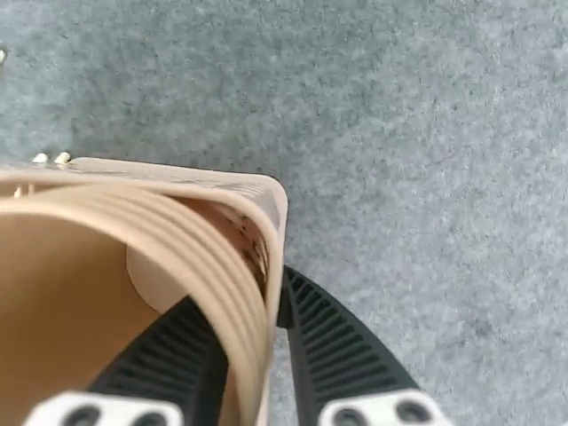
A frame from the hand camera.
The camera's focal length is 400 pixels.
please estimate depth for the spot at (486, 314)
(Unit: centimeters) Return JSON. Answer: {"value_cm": 29.3}
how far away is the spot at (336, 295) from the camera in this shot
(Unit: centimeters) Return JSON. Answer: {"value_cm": 27.8}
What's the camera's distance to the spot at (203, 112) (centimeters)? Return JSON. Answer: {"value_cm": 25.8}
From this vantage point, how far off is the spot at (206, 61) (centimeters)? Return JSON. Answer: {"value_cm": 25.6}
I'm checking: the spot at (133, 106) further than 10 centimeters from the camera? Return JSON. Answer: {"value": true}
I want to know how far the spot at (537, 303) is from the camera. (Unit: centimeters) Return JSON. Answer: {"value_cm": 29.7}
